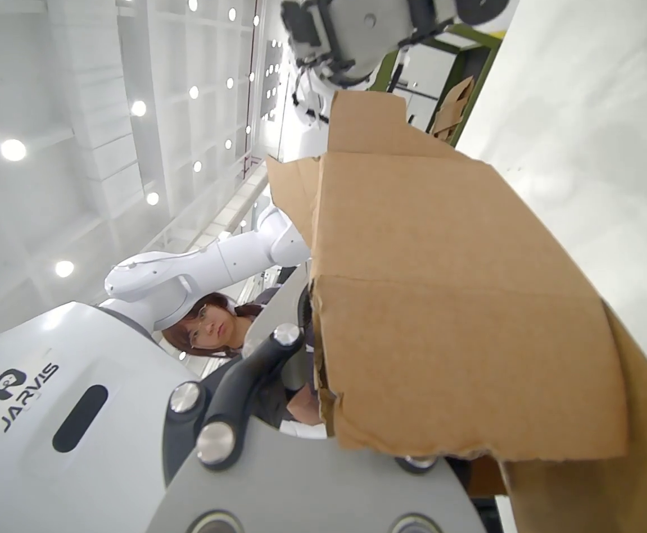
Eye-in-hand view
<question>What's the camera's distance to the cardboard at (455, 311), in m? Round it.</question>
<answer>0.06</answer>
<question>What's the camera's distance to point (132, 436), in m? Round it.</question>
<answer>0.29</answer>
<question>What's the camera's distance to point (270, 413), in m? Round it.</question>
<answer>0.07</answer>
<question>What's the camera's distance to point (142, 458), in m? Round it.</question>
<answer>0.29</answer>
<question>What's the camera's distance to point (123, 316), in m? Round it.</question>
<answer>0.41</answer>
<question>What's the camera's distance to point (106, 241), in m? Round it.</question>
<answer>4.01</answer>
